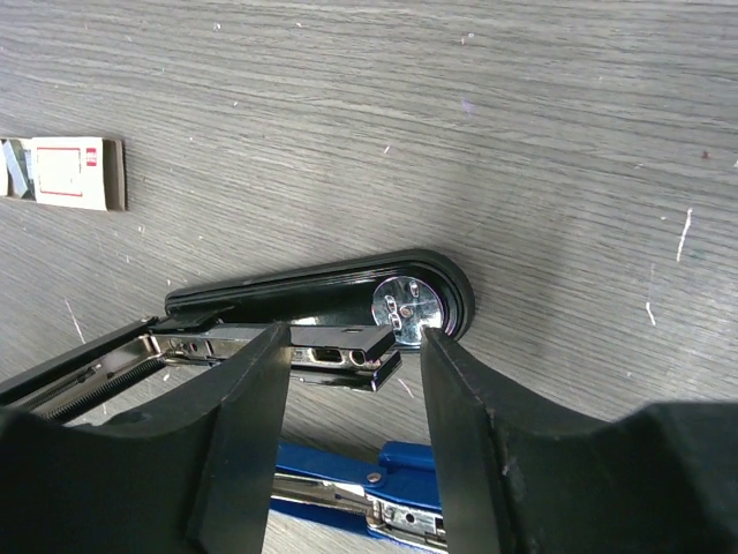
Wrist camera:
Prompt: Estimate how far from the lens the red label near 66,173 is.
Response: 10.0 inches

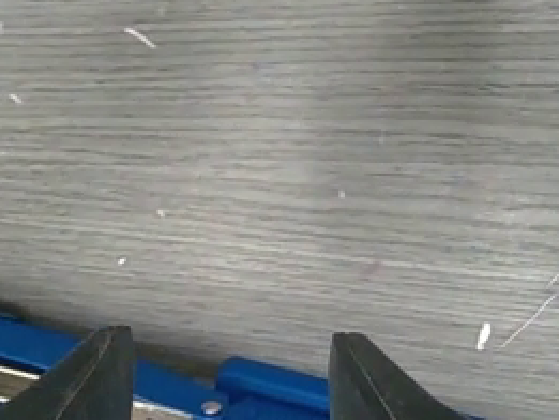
Prompt: Estimate how far from the lens the spot at 288,24 is.
Response: 8.6 inches

